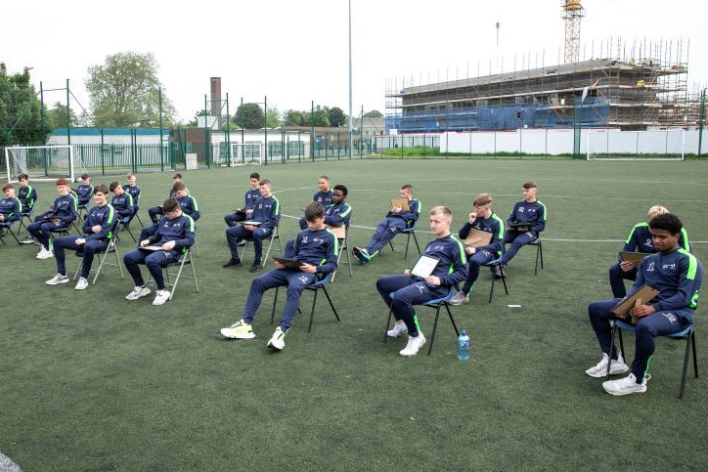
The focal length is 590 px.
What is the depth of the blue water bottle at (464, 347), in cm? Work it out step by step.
Opposite edges: (464, 330), (463, 361)
True span ≈ 31.2 cm
Span in pixels = √((464 - 463)² + (361 - 330)²) = 31 px
Distance = focal length · true span / span in pixels = 590 · 31.2 / 31 = 593.8 cm
